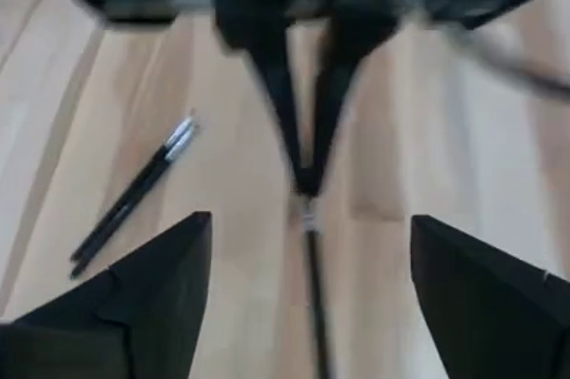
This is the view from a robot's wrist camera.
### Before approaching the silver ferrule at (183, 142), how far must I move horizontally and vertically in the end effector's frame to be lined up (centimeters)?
7.5 to the left, 6.2 down

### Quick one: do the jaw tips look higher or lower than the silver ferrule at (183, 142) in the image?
lower

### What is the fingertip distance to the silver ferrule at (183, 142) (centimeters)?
25.8

